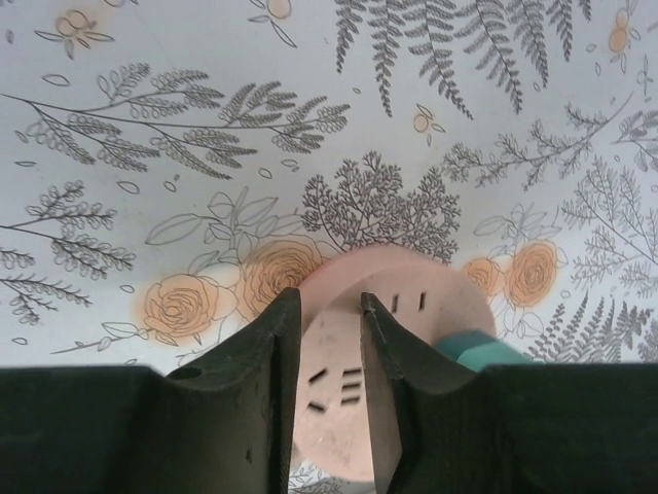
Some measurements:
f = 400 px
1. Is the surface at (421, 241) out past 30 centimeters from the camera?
No.
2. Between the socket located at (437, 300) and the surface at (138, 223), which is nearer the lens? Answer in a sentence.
Measured from the camera, the closer of the surface at (138, 223) and the socket located at (437, 300) is the surface at (138, 223).
